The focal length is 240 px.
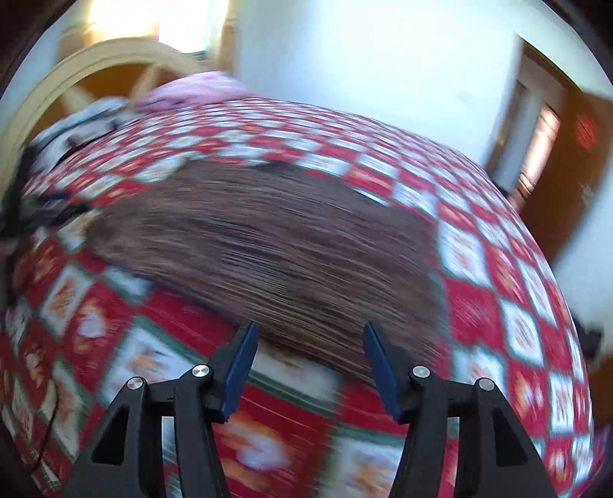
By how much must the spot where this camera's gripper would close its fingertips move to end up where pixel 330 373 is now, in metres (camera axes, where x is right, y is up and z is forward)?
(0.015, -0.042, 0.026)

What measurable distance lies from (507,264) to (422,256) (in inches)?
8.38

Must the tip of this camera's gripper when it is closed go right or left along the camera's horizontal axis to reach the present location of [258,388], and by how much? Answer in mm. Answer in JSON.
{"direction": "left", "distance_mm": 36}

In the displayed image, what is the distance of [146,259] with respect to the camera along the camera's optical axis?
203mm

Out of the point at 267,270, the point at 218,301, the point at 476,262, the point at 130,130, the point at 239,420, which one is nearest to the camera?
the point at 239,420

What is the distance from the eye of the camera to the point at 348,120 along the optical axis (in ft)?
2.97

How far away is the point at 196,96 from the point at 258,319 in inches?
50.25

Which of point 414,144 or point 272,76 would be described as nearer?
point 414,144

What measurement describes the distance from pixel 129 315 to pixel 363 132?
0.86 m

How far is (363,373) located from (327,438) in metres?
0.06

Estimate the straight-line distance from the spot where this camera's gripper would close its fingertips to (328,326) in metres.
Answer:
0.06

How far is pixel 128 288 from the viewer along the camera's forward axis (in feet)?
0.58

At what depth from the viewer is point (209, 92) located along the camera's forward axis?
3.117 ft

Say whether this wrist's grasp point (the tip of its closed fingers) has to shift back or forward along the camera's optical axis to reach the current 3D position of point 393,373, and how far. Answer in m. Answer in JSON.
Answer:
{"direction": "back", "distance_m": 0.054}

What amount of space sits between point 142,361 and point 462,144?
2.46 meters

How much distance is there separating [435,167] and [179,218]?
0.70 metres

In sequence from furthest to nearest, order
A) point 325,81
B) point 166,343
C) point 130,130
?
point 325,81, point 130,130, point 166,343

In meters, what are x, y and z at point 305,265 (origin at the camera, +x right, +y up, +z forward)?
(-0.003, -0.002, 0.225)

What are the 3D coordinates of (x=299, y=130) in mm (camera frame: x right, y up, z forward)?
(-30, 405, 638)

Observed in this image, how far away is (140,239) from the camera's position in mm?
223

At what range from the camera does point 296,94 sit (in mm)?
1785

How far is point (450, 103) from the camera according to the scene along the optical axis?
4.732ft

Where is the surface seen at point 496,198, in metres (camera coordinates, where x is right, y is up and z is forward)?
(0.607, 0.210, 0.559)

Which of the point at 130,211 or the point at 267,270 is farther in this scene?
the point at 130,211

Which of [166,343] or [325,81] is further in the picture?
[325,81]

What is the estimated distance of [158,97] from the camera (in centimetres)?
84.2

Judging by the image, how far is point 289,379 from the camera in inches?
5.92
